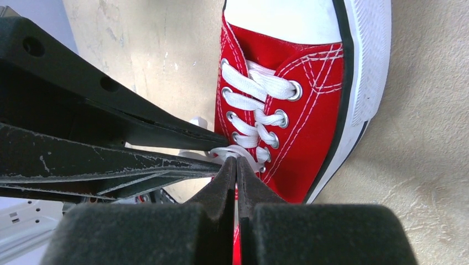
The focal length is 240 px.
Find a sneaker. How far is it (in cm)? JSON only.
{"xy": [307, 48], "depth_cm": 9.7}
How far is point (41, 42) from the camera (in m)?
0.099
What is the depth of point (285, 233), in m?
0.032
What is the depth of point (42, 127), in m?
0.112
